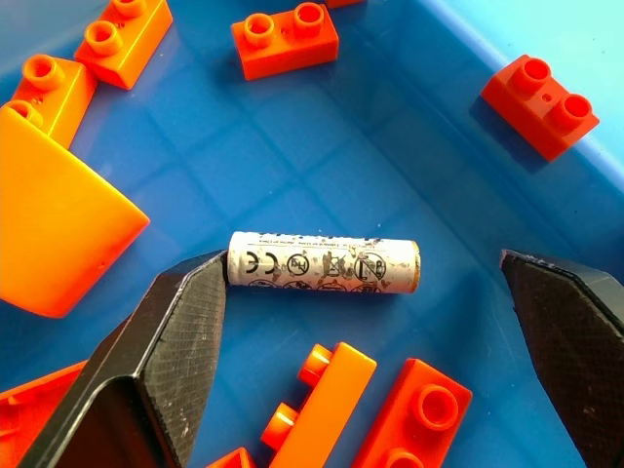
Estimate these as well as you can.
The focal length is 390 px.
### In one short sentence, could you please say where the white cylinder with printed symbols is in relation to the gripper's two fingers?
The white cylinder is between the gripper's two dark fingers.

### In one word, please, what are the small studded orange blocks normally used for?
Building

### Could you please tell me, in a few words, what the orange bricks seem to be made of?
Shiny, hard plastic

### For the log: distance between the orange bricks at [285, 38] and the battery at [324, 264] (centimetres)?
7.7

